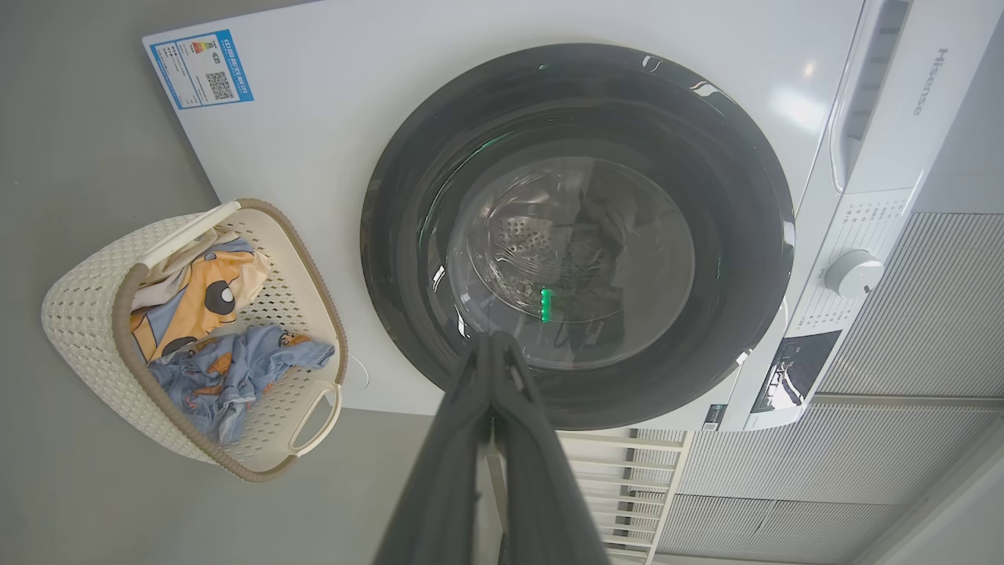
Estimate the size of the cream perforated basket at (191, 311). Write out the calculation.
Physical span ≈ 29.8 cm
Edge pixels: (133, 232), (298, 456)
Span in the image = √((298 - 133)² + (456 - 232)²) = 278 px
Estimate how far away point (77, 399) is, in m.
0.35
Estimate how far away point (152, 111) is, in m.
0.42
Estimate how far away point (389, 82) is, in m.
0.37
